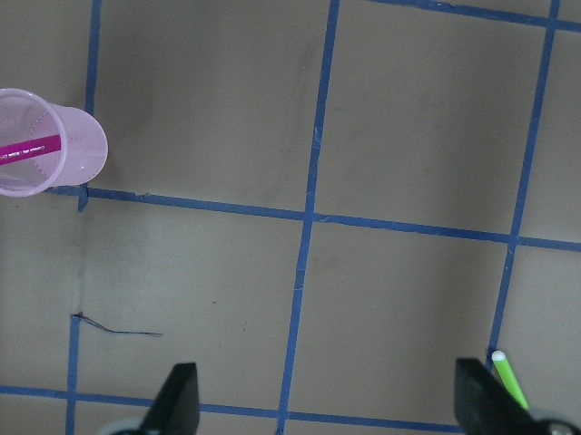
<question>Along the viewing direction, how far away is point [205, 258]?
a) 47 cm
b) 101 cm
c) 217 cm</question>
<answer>a</answer>
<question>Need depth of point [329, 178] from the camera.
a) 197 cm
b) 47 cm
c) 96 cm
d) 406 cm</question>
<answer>b</answer>
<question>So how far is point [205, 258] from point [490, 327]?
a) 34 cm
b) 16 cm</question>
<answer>a</answer>
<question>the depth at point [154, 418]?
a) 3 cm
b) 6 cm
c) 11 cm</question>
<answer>c</answer>
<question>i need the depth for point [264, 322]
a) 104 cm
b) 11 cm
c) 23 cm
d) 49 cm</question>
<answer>d</answer>
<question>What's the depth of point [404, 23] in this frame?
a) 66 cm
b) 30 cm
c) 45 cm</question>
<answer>c</answer>
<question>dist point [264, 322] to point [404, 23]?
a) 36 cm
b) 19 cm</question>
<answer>a</answer>
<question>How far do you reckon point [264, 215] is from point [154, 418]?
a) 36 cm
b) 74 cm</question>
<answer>a</answer>
